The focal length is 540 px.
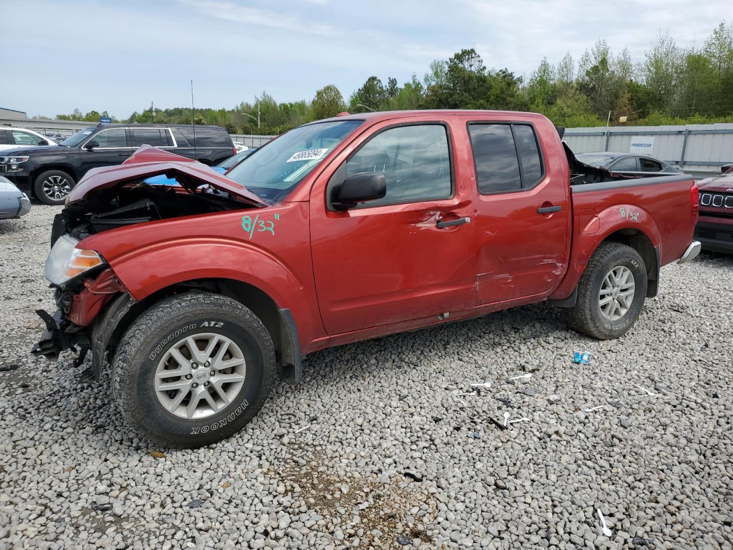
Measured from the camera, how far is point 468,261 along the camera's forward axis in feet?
12.2

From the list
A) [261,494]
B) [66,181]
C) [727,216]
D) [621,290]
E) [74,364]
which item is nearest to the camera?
[261,494]

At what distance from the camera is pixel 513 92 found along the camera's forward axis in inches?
2248

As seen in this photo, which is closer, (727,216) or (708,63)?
(727,216)

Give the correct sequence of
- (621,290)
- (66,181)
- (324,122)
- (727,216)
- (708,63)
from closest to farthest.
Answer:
(324,122), (621,290), (727,216), (66,181), (708,63)

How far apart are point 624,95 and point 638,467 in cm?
5235

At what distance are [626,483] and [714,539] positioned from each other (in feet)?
1.45

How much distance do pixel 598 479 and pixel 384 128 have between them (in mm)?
2405

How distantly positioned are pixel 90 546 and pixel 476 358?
9.49 feet

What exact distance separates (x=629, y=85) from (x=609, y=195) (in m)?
51.7

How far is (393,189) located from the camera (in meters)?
3.45

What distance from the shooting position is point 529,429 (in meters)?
3.27

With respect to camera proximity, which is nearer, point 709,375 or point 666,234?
point 709,375

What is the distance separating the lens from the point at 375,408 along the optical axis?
354 cm

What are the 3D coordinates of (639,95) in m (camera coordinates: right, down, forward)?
(23.80, -15.66, 46.81)

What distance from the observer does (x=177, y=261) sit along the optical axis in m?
2.81

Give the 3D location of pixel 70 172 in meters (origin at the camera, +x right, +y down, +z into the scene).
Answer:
(-7.09, -2.46, 12.84)

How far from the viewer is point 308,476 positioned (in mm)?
2834

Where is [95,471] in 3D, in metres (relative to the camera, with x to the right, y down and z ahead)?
(-1.43, 1.04, 2.83)

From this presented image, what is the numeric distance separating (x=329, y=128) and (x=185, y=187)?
1.08 m

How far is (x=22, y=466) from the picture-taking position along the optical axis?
9.34ft

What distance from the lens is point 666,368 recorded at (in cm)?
415
